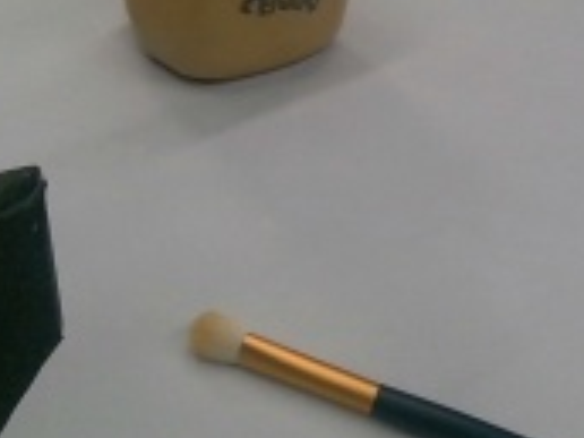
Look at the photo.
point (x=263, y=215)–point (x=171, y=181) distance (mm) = 31
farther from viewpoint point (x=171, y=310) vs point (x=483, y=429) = point (x=171, y=310)
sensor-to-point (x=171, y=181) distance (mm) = 231
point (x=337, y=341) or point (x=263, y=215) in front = point (x=337, y=341)
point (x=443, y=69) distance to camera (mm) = 289
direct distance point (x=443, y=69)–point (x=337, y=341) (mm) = 141
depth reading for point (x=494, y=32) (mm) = 313
